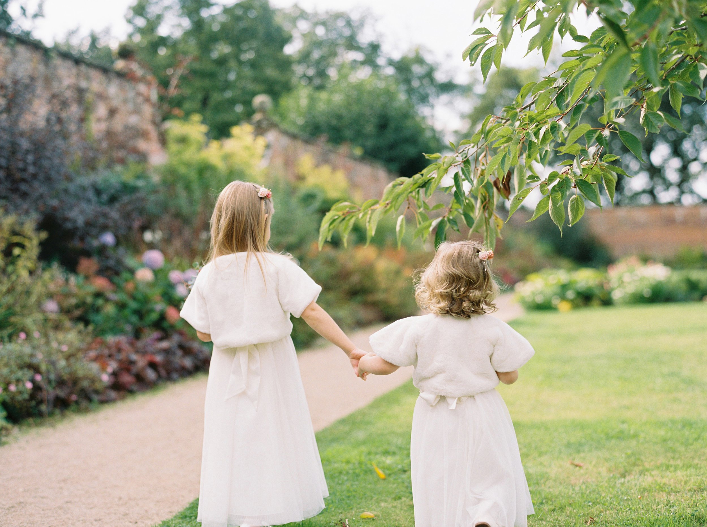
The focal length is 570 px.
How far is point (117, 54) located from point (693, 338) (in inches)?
374

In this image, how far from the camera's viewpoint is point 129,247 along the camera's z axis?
6711 millimetres

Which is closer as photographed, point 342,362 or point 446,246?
point 446,246

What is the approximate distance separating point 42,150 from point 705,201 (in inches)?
1065

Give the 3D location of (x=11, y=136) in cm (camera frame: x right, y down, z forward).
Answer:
(-329, -122, 548)

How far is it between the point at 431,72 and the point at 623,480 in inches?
1137

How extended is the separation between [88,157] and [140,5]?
20583mm

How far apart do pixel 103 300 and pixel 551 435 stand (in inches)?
170

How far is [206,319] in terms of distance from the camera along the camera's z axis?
241 cm

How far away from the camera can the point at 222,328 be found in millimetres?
2330

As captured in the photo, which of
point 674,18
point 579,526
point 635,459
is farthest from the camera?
point 635,459

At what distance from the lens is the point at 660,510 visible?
2.44 m

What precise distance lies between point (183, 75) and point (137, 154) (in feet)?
9.89

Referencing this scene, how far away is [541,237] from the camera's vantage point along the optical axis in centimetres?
1953

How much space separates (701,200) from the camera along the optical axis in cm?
2533

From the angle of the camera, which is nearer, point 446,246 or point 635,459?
point 446,246

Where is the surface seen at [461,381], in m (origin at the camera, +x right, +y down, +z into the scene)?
(0.39, 0.43, 2.06)

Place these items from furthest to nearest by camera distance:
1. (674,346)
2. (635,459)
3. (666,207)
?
(666,207)
(674,346)
(635,459)

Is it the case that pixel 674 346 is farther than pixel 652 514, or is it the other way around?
pixel 674 346

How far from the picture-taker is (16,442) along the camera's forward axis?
3730mm

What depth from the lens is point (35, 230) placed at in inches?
231

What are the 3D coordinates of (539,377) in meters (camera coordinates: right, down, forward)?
(1.70, 1.04, 5.19)

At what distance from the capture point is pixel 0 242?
4.93 meters
